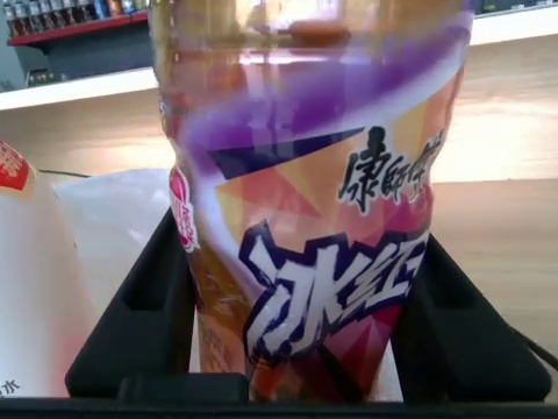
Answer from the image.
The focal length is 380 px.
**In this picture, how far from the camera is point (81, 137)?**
51.9 cm

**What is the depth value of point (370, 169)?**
6.8 cm

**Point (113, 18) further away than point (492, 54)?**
yes

